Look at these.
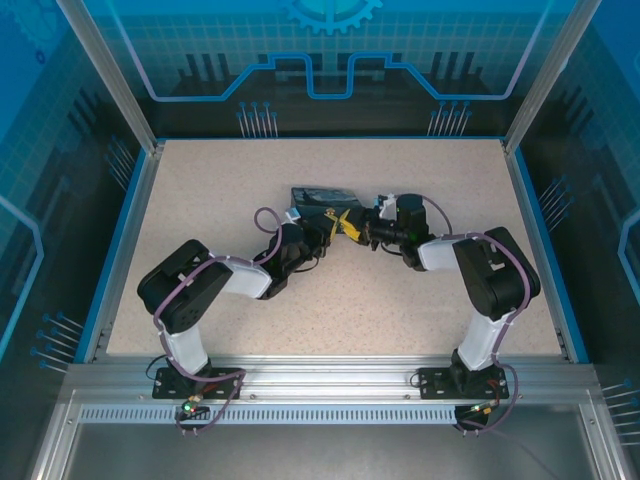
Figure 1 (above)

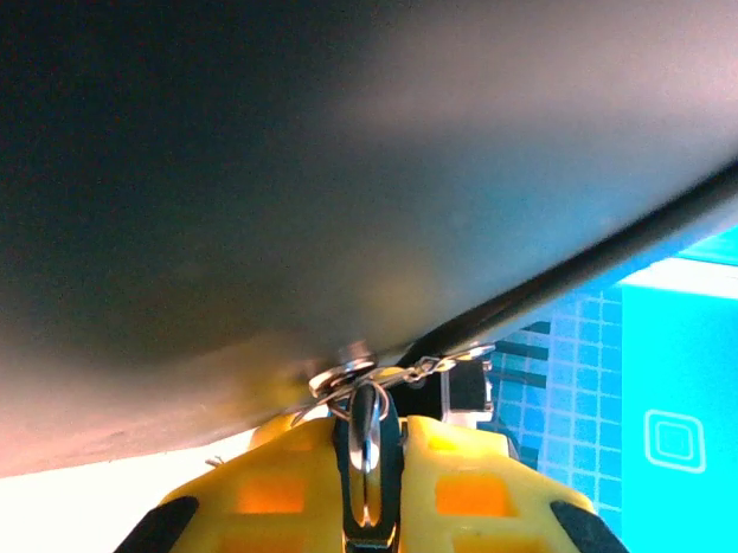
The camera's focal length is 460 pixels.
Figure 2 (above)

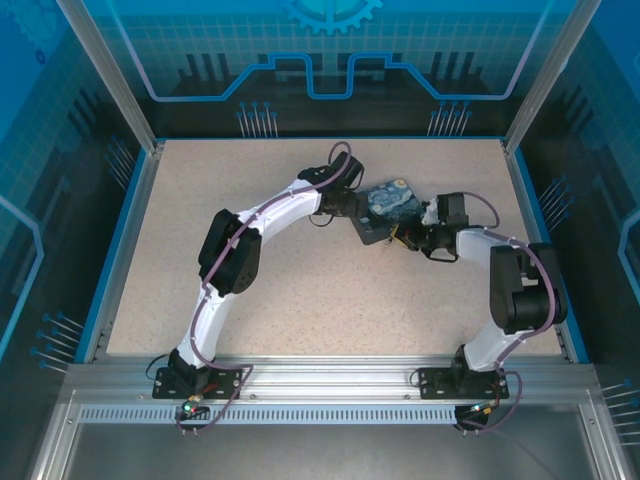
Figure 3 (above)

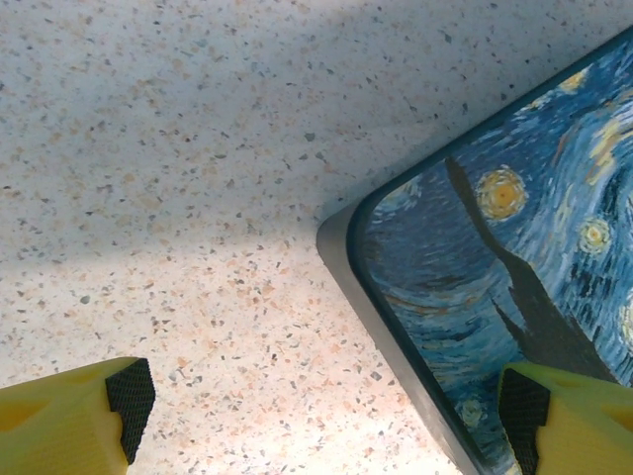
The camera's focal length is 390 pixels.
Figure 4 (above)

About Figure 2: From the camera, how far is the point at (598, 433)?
65.4 cm
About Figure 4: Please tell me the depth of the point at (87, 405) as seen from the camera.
7.1 cm
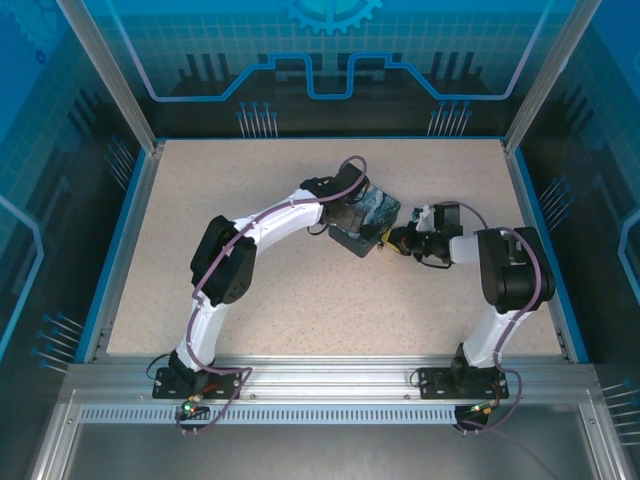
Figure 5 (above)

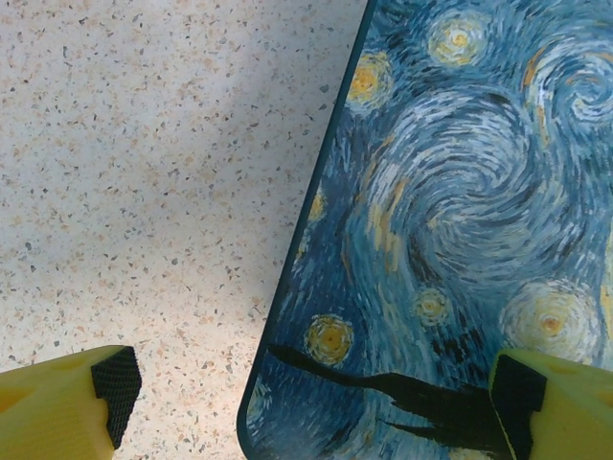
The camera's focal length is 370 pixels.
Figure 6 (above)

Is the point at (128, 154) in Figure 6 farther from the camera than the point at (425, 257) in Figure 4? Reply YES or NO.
YES
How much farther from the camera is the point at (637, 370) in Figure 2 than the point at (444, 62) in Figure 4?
51.7 cm
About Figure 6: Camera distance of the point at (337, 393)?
9.4 cm
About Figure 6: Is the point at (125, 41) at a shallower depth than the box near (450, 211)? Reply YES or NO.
NO
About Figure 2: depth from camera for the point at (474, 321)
8.8 cm
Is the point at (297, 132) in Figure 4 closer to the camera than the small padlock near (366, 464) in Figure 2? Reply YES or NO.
NO
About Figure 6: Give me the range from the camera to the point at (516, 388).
8.3 cm
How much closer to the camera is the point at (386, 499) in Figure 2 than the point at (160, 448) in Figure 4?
8.5 cm
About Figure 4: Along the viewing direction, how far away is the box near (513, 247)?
9.5 cm
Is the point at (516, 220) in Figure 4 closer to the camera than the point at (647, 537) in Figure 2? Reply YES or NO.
YES
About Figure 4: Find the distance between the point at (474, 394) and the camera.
9.5 cm
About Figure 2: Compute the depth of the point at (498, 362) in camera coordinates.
71.4 cm
